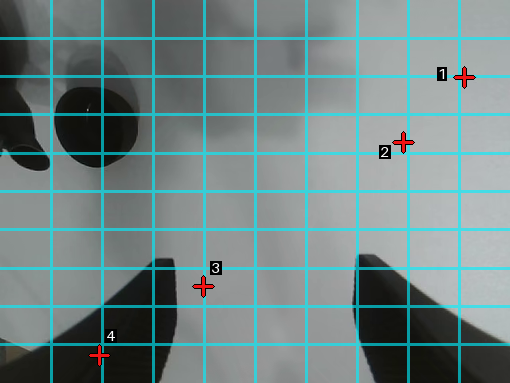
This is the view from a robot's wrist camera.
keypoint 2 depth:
27.7 centimetres.
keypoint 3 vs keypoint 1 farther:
Keypoint 3.
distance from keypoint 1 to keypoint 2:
4.6 centimetres.
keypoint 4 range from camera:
7.3 centimetres.
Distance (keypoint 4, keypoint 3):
26.8 centimetres.
